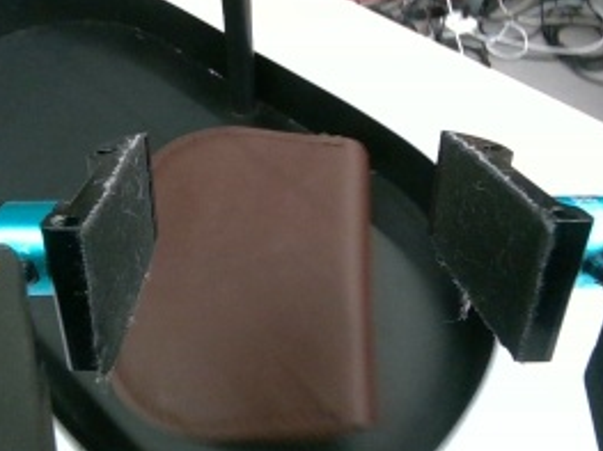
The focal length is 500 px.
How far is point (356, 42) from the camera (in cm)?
29.1
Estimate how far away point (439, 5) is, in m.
1.286
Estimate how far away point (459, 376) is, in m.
0.155
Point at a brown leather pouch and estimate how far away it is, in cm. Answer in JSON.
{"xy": [246, 367], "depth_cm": 15.9}
